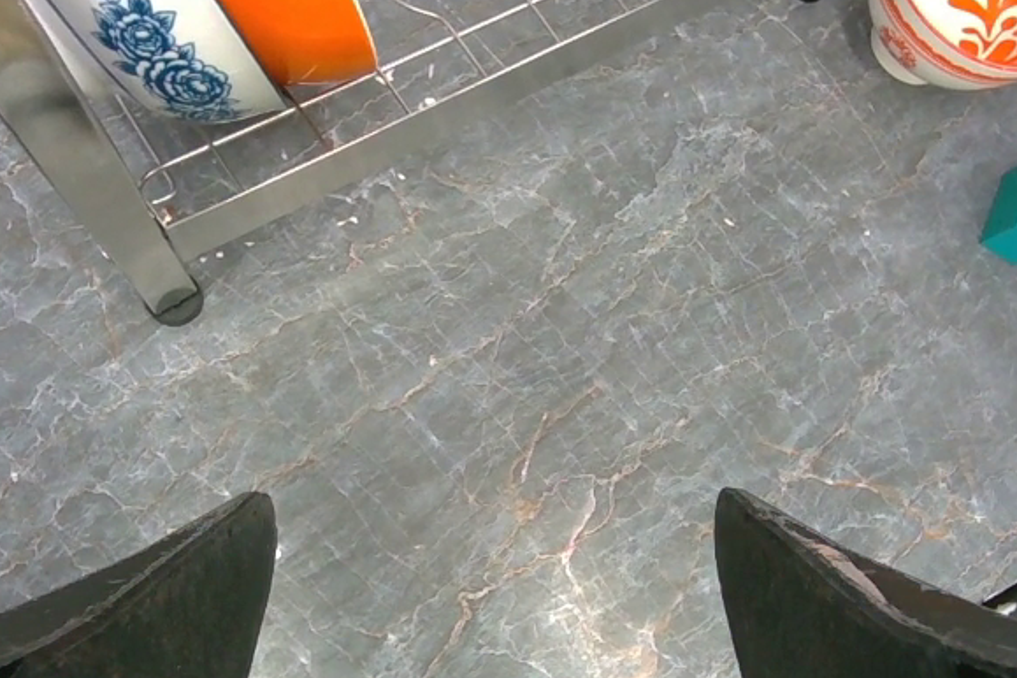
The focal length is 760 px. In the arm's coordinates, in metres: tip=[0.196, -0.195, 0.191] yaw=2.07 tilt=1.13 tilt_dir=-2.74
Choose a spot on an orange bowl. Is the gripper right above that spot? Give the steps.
Orange bowl: at (306, 34)
Going straight down, the gripper lands at: (416, 557)
Offset right in the picture ≈ -0.047 m
Offset up in the picture ≈ 0.163 m
Picture right, in the arm's axes = (cos(yaw), sin(yaw)) = (cos(2.07), sin(2.07)) = (-0.479, 0.878)
Picture up, in the arm's axes = (-sin(yaw), cos(yaw)) = (-0.878, -0.479)
Move = offset right × picture right + offset up × picture up = -0.047 × (-0.479, 0.878) + 0.163 × (-0.878, -0.479) = (-0.121, -0.119) m
Goal = tip + move = (0.196, -0.195) + (-0.121, -0.119) = (0.075, -0.314) m
Length of the move = √((-0.121)² + (-0.119)²) = 0.170 m
Lined up (within 0.02 m)? 0.170 ≥ 0.02, so no
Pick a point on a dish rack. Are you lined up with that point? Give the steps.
Dish rack: at (104, 162)
Going straight down, the gripper lands at: (416, 557)
Offset right in the picture ≈ -0.098 m
Offset up in the picture ≈ 0.104 m
Picture right, in the arm's axes = (cos(yaw), sin(yaw)) = (cos(2.07), sin(2.07)) = (-0.479, 0.878)
Picture up, in the arm's axes = (-sin(yaw), cos(yaw)) = (-0.878, -0.479)
Move = offset right × picture right + offset up × picture up = -0.098 × (-0.479, 0.878) + 0.104 × (-0.878, -0.479) = (-0.044, -0.136) m
Goal = tip + move = (0.196, -0.195) + (-0.044, -0.136) = (0.152, -0.331) m
Length of the move = √((-0.044)² + (-0.136)²) = 0.143 m
Lined up (within 0.02 m)? 0.143 ≥ 0.02, so no
